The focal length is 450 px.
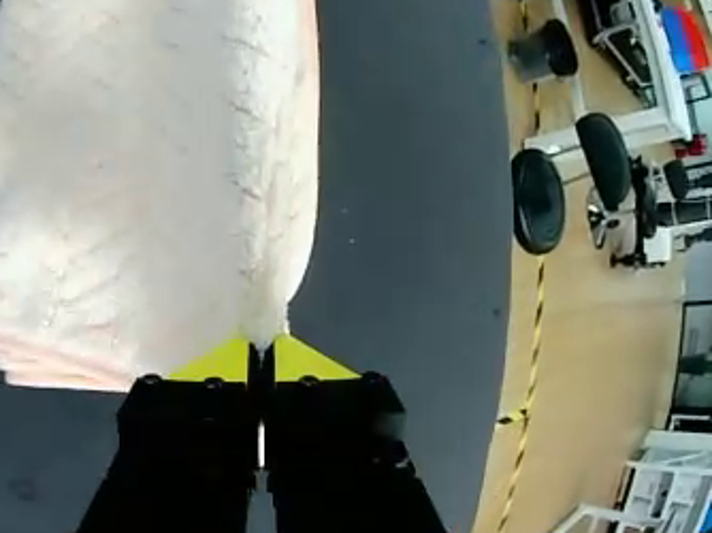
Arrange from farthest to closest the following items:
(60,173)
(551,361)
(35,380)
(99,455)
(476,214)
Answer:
(551,361), (476,214), (99,455), (35,380), (60,173)

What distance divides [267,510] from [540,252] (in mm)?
1111

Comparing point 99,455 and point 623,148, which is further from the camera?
point 623,148

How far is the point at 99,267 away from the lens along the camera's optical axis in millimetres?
165

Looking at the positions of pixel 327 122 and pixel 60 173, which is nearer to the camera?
pixel 60 173

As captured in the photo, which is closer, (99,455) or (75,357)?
(75,357)

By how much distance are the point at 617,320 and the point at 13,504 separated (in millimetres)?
3030

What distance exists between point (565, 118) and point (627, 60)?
4.181 feet

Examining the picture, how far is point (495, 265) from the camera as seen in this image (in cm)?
41.4

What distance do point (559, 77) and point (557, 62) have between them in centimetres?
6.8

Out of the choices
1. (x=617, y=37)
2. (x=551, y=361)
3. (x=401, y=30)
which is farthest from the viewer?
(x=617, y=37)

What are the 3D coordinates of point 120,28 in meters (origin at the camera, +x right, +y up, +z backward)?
(-0.103, 0.105, -0.159)

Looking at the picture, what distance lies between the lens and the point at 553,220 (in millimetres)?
1242

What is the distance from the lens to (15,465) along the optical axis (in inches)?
7.19

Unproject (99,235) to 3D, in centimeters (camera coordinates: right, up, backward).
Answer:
(-10.6, 1.0, -16.5)

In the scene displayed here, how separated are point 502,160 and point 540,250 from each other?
2.855ft

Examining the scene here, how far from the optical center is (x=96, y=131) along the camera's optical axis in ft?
0.531

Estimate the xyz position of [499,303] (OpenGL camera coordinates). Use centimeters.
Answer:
(13.9, -3.9, -41.9)

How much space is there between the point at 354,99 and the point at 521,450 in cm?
199.0

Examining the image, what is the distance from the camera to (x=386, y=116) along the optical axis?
332 millimetres

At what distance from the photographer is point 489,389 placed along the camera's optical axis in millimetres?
416

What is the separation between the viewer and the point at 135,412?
0.075 metres

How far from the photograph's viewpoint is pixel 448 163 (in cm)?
37.3
